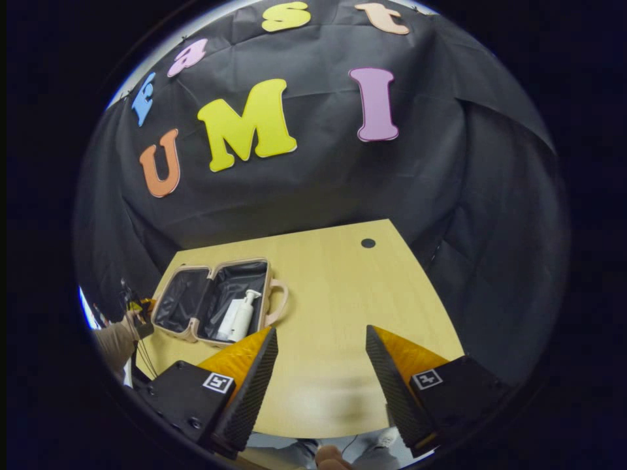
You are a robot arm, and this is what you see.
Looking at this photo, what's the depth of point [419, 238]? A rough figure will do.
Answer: I'd estimate 98 centimetres.
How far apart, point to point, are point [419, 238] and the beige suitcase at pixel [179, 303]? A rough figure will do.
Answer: Best guess: 108 centimetres.
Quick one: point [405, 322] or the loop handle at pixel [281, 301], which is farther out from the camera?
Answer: The farther one is the loop handle at pixel [281, 301].
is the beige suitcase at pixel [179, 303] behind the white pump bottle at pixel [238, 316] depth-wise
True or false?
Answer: true
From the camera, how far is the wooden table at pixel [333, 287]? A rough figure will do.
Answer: Approximately 63 centimetres.
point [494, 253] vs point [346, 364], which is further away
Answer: point [494, 253]
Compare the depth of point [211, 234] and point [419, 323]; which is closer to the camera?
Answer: Point [419, 323] is nearer.
